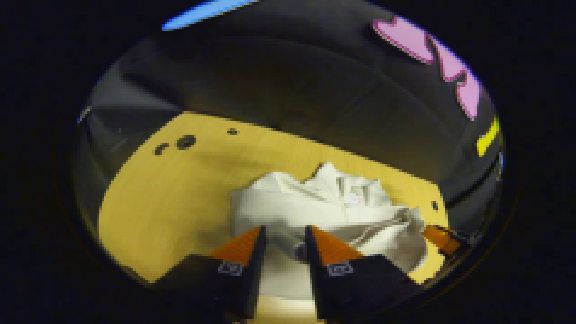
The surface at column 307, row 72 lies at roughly 197mm from the camera.
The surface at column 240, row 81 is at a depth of 240mm.
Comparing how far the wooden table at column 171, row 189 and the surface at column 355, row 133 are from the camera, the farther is the surface at column 355, row 133.
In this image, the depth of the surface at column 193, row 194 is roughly 213mm.
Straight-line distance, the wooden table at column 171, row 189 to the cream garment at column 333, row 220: 302mm.
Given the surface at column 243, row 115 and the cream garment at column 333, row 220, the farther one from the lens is the surface at column 243, row 115.
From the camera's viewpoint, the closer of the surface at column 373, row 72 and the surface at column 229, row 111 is the surface at column 373, row 72.
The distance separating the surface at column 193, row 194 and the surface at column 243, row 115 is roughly 249mm.
